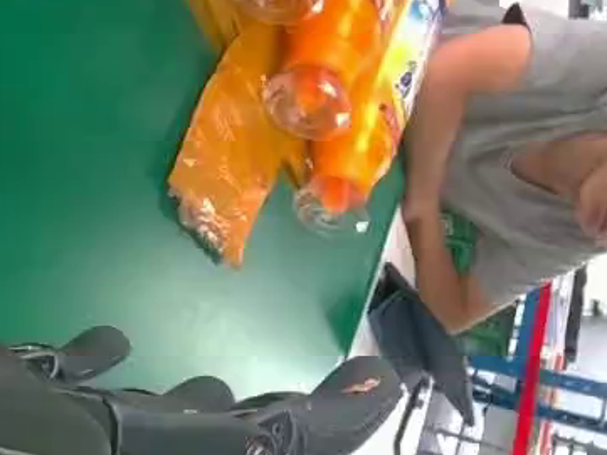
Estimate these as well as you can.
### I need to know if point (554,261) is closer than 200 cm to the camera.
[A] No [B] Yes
B

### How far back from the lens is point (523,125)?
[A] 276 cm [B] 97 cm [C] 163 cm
B

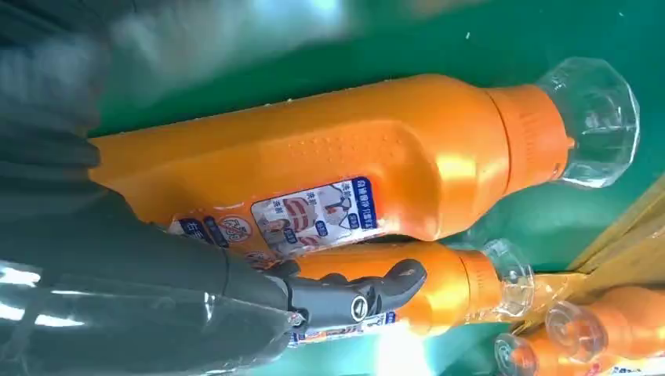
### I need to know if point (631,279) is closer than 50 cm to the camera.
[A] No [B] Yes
B

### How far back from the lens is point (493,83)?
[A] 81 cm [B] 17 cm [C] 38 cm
B

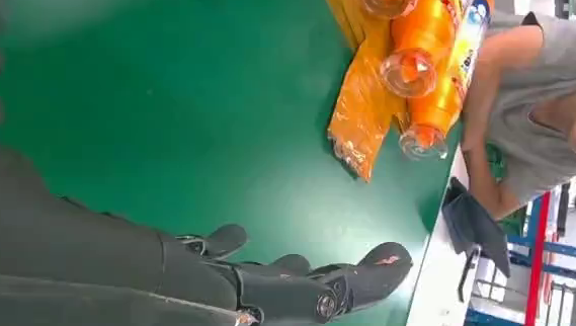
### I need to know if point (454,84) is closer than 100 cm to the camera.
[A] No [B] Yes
B

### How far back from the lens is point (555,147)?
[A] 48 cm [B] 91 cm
B

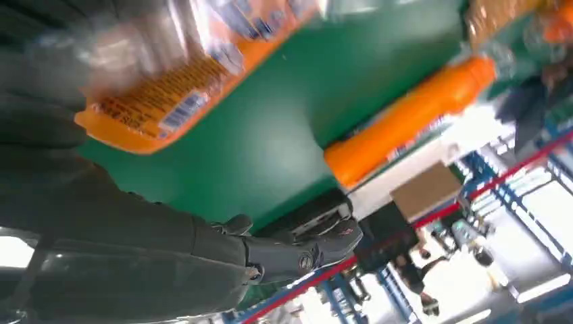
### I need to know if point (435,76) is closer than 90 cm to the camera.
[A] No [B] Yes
B

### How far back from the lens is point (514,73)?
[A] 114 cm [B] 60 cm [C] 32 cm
B

